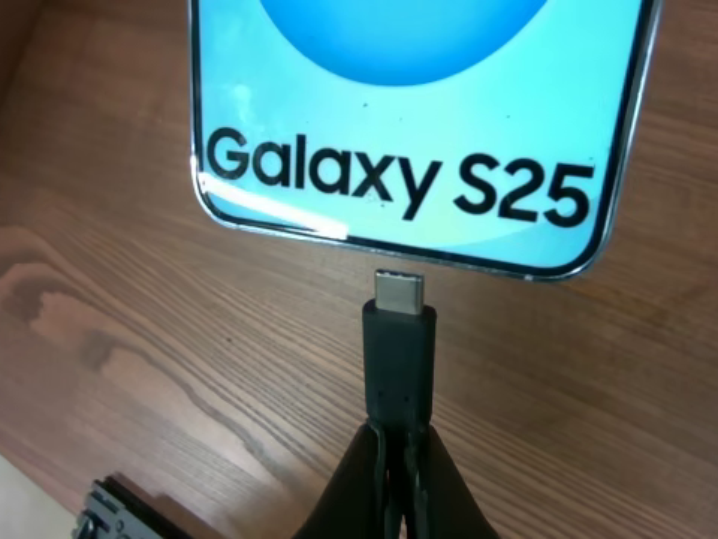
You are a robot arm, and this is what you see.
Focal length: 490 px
### Let me know the depth of the spot at (349, 258). Measure in cm. Just the number.
45.0

### Let me know the depth of the spot at (579, 138). Measure in cm. Just the number.
6.4

### Let me know the depth of the spot at (293, 473). Measure in cm. Just the number.
44.3

### Let me know the depth of the spot at (78, 404). Measure in cm. Just the number.
55.1

### Let me know the depth of the spot at (440, 387). Measure in cm. Just the number.
40.2

### Let me know the depth of the spot at (648, 304). Measure in cm. Just the number.
35.0

### Estimate, in the real 3D scene, the distance from the spot at (249, 373) to the spot at (648, 304). Measure in cm. Just the number.
35.4

### For this image, determine the depth of the spot at (249, 373). Measure in cm. Just the number.
47.4

